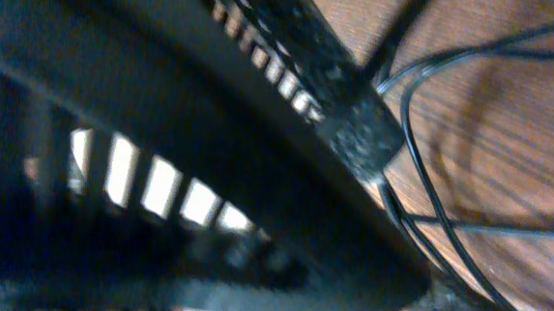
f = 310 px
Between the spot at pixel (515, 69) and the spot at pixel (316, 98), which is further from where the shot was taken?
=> the spot at pixel (515, 69)
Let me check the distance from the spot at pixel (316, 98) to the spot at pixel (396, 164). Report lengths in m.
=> approximately 0.091 m
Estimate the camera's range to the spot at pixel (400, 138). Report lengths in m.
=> approximately 0.076 m
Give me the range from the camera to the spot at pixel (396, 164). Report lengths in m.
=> approximately 0.150 m
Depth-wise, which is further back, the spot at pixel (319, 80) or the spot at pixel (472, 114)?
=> the spot at pixel (472, 114)
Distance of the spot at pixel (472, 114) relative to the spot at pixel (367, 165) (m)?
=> approximately 0.074 m
